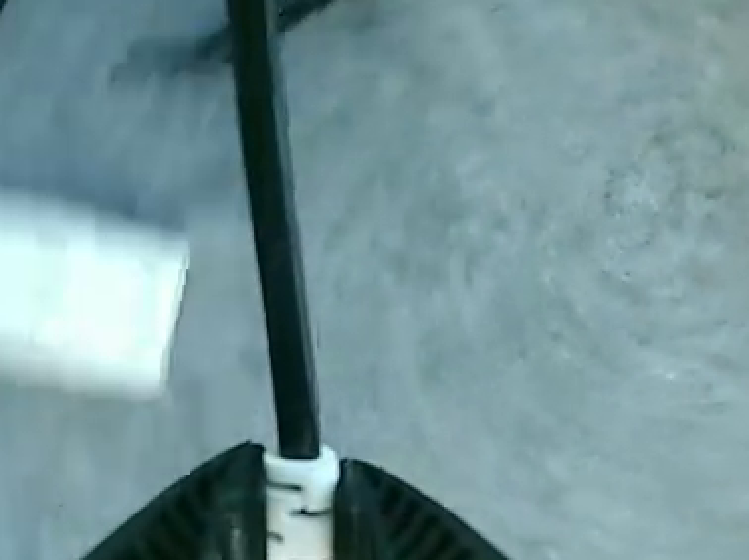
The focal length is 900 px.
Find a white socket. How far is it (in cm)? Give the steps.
Pixel: (56, 291)
Endpoints: (33, 382), (66, 201)
Apparent size = sqrt((66 - 33)**2 + (382 - 201)**2) = 184 px
Real size ~ 4.7 cm
Depth = focal length * real size / apparent size = 900 * 4.7 / 184 = 23.0 cm
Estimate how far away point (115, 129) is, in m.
0.23
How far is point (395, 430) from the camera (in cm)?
24.8
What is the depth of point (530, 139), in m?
0.25
